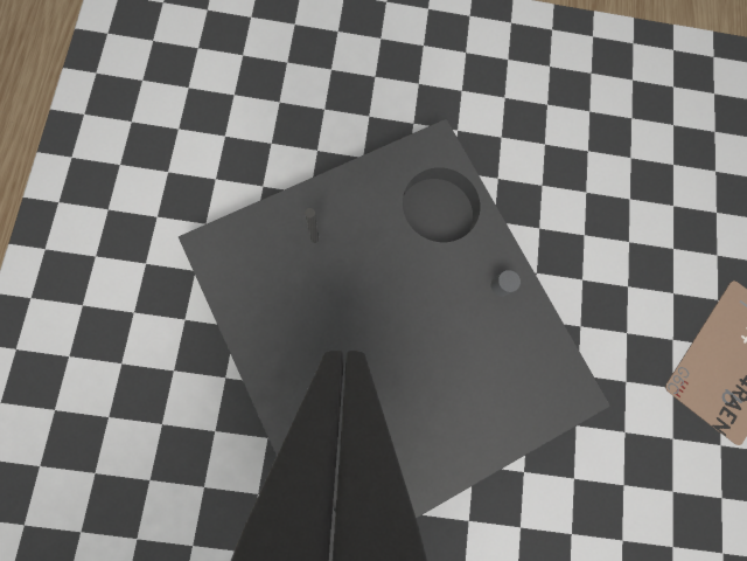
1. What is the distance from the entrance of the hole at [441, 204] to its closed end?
Around 0.016 m
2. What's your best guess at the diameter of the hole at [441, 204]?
Around 0.045 m
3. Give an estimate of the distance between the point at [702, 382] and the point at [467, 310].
Around 0.154 m
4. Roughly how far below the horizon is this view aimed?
Around 78°
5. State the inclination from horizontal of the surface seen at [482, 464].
Around 0°
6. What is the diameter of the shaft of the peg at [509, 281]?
Around 0.012 m
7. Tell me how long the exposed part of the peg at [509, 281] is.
Around 0.013 m
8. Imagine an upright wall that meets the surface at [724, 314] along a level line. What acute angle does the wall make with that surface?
Around 90°
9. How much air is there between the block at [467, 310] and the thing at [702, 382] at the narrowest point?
Around 0.049 m
